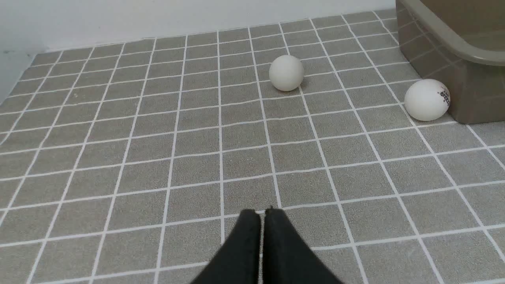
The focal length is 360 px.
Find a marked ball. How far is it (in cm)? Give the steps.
Pixel: (427, 99)
Endpoints: (427, 79), (427, 121)
Apparent size = 121 − 79 = 42 px
True size ≈ 4.0 cm
Depth = focal length × true size / apparent size = 360 × 4.0 / 42 = 34.3 cm
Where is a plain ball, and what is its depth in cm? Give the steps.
Pixel: (286, 73)
Endpoints: (268, 72), (304, 72)
Apparent size = 304 − 268 = 36 px
True size ≈ 4.0 cm
Depth = focal length × true size / apparent size = 360 × 4.0 / 36 = 40.0 cm
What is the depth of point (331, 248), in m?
0.256
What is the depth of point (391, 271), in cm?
24.1
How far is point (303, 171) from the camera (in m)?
0.312
